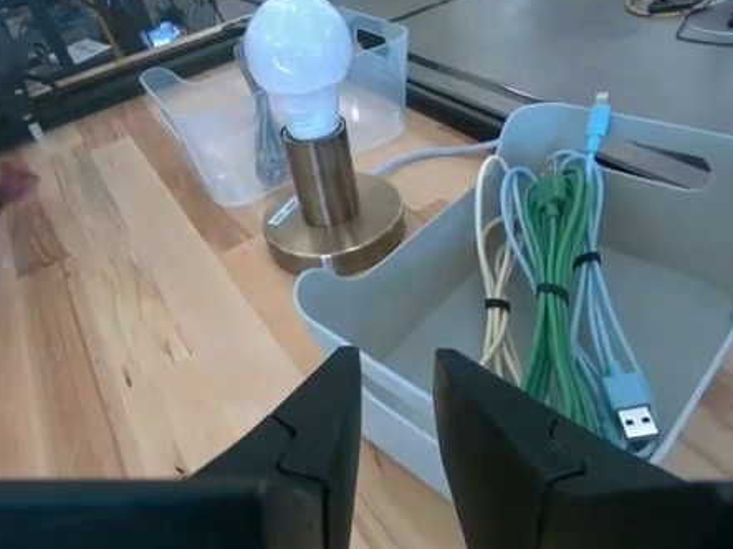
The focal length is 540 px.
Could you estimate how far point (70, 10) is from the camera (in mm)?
3277

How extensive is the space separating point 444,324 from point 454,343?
0.014 metres

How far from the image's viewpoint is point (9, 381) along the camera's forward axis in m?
0.311

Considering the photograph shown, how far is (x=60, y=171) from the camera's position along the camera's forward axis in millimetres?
514

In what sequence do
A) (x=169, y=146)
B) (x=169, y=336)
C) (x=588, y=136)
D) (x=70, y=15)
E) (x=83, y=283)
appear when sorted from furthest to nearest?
(x=70, y=15)
(x=169, y=146)
(x=83, y=283)
(x=169, y=336)
(x=588, y=136)

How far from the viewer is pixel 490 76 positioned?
97.08 inches

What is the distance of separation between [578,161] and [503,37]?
9.219 ft

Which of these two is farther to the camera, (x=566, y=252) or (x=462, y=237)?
(x=462, y=237)

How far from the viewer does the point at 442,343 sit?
28.5cm

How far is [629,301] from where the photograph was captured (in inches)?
11.37

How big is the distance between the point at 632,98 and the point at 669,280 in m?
2.155

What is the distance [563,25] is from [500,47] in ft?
1.251

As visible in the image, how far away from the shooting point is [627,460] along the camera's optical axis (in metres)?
0.065

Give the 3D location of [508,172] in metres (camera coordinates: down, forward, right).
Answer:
(-0.056, 0.299, 0.077)

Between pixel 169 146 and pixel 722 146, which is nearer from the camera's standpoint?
pixel 722 146

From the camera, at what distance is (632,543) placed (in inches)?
1.81

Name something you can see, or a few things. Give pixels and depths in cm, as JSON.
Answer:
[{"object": "white bulb", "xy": [301, 78], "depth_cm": 28.1}, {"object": "white bin", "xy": [677, 291], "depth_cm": 28.9}]

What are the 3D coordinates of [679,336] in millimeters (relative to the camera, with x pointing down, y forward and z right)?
(30, 268, 152)
